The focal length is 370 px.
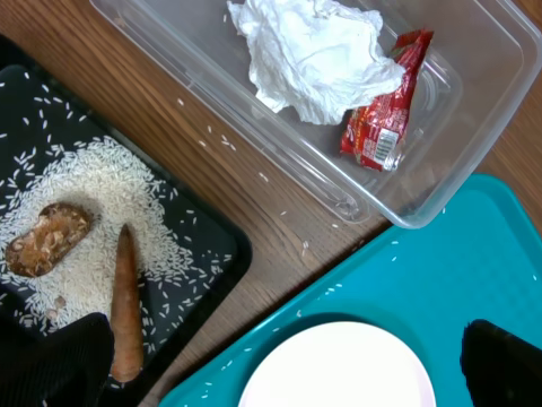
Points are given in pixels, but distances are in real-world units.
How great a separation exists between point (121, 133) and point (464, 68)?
12.45 inches

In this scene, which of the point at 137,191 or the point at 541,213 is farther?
the point at 541,213

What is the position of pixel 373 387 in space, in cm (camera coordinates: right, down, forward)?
(9.7, 17.3, 34.0)

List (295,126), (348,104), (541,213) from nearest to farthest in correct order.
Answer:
(348,104) < (295,126) < (541,213)

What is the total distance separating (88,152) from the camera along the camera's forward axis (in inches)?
12.40

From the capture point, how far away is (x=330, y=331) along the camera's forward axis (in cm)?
33.0

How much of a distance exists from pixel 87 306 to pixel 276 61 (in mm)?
255

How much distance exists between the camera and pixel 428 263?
1.171 ft

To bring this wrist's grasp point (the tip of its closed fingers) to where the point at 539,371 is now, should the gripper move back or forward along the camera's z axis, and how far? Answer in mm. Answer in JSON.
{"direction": "back", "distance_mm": 30}

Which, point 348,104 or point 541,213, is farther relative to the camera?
point 541,213

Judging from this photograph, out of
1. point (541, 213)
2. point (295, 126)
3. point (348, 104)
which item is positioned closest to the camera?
point (348, 104)

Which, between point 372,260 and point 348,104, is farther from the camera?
point 372,260

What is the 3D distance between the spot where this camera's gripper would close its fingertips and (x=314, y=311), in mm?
257

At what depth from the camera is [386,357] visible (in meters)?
0.34

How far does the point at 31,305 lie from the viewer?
1.009 feet

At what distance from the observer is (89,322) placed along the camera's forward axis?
8.8 cm

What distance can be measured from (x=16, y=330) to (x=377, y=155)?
0.34 meters

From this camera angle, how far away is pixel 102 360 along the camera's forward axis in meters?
0.09

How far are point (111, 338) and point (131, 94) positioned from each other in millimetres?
271

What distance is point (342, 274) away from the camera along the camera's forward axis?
34.2 centimetres

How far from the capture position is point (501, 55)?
0.939 ft

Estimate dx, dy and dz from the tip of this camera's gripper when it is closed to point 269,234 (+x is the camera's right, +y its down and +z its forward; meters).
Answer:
(-0.005, -0.006, 0.243)

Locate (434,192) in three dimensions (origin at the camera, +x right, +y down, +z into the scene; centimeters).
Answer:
(11.6, -0.8, 25.4)

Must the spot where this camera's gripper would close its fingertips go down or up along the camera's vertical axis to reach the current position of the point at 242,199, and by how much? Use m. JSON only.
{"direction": "up", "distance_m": 0.038}

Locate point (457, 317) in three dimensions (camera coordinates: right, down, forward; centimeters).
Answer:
(18.9, 11.5, 36.0)

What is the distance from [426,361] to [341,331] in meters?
0.10

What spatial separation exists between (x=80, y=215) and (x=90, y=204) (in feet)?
0.07
